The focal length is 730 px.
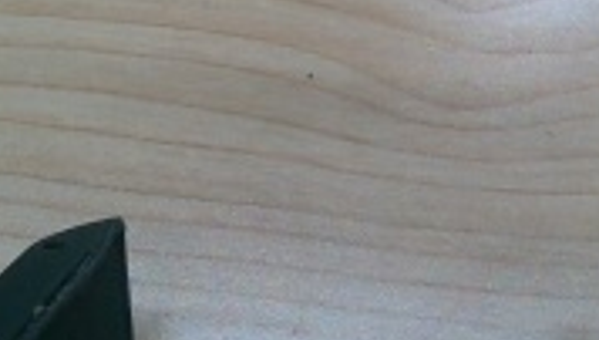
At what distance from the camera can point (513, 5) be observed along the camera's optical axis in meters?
0.146

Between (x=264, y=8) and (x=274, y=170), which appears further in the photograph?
(x=264, y=8)

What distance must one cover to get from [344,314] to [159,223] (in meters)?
0.033

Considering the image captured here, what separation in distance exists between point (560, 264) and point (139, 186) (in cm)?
7.0

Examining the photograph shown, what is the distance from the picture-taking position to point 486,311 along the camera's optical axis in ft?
0.360

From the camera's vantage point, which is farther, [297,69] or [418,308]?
[297,69]

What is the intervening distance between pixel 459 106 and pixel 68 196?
6.9cm

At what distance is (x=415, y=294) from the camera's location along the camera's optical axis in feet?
0.366

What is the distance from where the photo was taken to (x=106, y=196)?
12.1 cm

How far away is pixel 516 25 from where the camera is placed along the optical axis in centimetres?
14.3

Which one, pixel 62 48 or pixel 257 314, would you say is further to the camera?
pixel 62 48

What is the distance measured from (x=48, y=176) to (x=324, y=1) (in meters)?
0.062

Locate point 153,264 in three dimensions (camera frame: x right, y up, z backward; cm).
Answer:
(-2.3, -1.5, -11.4)

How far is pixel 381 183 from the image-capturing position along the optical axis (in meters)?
0.123

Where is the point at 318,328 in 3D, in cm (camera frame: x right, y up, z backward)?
(0.3, -2.4, -10.8)

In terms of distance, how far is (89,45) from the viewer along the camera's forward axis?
13.9cm

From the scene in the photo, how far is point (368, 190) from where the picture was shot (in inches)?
4.80

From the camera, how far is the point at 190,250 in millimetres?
115

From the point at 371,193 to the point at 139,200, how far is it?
3.8 centimetres

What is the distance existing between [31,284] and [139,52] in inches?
2.77

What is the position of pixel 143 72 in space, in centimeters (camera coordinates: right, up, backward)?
(-2.8, 1.7, -13.5)
